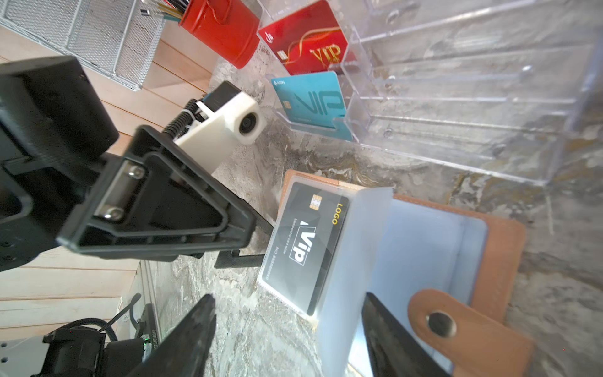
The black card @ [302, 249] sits 5.5 centimetres from the gripper's fingertips.
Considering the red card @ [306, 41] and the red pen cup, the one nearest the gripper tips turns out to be the red card.
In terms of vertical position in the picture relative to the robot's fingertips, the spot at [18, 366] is further down.
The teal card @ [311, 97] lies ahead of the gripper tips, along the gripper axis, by 12.9 centimetres.
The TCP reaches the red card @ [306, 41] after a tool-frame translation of 1.2 centimetres to the right, 10.9 centimetres up and 13.0 centimetres forward.
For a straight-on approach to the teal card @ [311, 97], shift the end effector 1.7 centimetres to the right and 7.1 centimetres up.
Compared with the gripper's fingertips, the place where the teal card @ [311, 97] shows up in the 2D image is higher.
